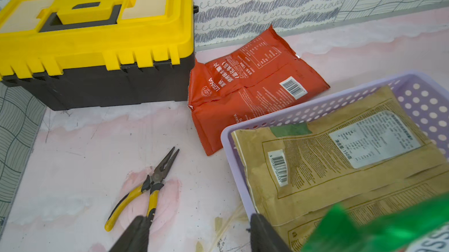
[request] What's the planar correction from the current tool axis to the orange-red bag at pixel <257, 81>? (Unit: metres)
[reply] Right by 0.126 metres, down by 0.036 metres.
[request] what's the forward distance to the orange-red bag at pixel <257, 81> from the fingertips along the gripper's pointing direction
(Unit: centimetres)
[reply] ~34.2 centimetres.
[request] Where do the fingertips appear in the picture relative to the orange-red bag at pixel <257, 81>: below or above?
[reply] Below.
